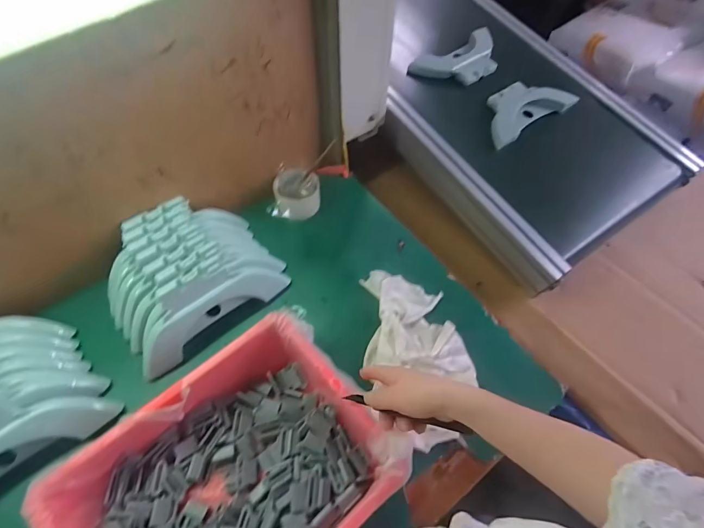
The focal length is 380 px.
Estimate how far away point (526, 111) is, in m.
0.781
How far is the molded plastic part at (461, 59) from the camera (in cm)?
84.4
